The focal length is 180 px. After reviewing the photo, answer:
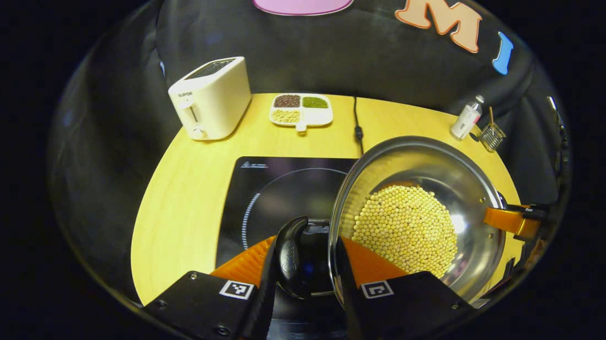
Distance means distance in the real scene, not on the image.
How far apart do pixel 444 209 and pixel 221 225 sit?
1.028 ft

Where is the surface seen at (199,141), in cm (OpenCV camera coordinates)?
(-24.9, -7.5, 36.3)

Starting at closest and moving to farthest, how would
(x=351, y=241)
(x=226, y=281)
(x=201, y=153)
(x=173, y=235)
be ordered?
1. (x=226, y=281)
2. (x=351, y=241)
3. (x=173, y=235)
4. (x=201, y=153)

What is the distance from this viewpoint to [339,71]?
414mm

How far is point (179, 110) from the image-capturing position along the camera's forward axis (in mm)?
275

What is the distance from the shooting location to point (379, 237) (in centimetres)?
16.6

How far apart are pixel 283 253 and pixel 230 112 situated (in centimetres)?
34.4

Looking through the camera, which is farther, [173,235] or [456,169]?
[173,235]

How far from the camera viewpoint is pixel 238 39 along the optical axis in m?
0.325

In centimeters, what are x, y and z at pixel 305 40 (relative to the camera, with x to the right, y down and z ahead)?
(0.3, -37.8, 33.6)

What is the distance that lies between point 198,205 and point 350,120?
0.402 meters

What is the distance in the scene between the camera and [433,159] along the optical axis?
0.182 metres

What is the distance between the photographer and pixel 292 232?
127 millimetres

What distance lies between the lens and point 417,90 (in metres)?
0.421

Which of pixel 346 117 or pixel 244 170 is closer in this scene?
pixel 244 170

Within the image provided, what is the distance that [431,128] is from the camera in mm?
419

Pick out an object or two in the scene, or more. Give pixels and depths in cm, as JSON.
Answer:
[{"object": "black induction cooktop", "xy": [281, 190], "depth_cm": 24.6}, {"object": "white toaster", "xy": [212, 96], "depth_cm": 26.9}, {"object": "steel pot", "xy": [434, 162], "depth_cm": 18.4}]
